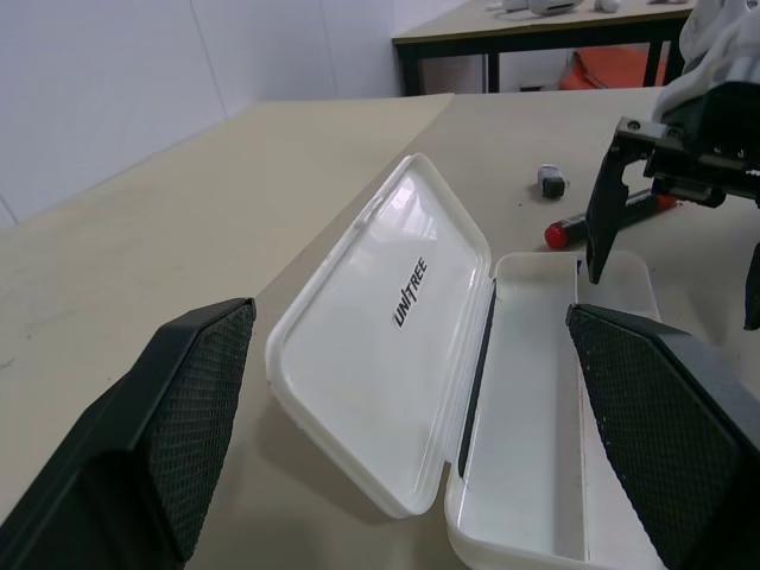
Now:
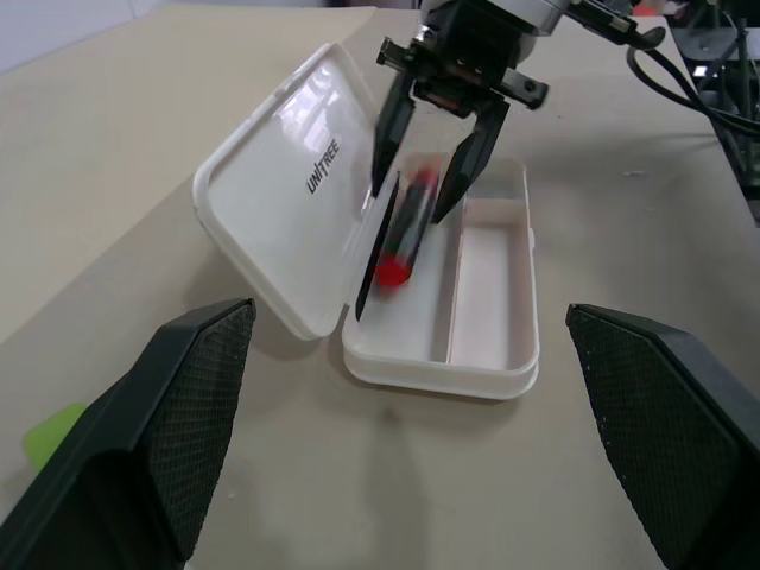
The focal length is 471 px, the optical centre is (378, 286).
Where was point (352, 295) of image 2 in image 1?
[453, 447]
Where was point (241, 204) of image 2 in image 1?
[320, 363]
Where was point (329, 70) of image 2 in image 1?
[412, 183]
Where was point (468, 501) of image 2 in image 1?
out of view
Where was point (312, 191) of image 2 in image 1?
[400, 323]
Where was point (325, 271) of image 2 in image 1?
[418, 421]
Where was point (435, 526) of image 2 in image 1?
out of view
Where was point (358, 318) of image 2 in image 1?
[462, 478]
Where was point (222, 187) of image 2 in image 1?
[298, 346]
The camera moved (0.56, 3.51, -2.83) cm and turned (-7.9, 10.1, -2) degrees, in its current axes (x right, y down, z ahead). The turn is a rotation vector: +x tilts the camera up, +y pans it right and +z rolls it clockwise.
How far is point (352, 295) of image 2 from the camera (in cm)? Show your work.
In image 1: (453, 447)
Lens distortion: small
Without the rotation = (453, 447) rotated by (7.9, -10.1, 2) degrees = (364, 377)
Parallax in y = 377 − 295 = 82 px
Pixels from centre = 377 − 286 = 91 px
Depth = (focal length × move down − pixels from centre × move ahead) / parallax = (471 × 3.51 − 91 × (-2.83)) / 82 = (1653.21 − (-257.53)) / 82 = 1910.74 / 82 = 23.3 cm
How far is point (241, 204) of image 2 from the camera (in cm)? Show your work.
In image 1: (320, 363)
Lens distortion: small
Without the rotation = (320, 363) rotated by (7.9, -10.1, 2) degrees = (233, 295)
Parallax in y = 295 − 204 = 91 px
Pixels from centre = 295 − 286 = 9 px
Depth = (focal length × move down − pixels from centre × move ahead) / parallax = (471 × 3.51 − 9 × (-2.83)) / 91 = (1653.21 − (-25.47)) / 91 = 1678.68 / 91 = 18.4 cm
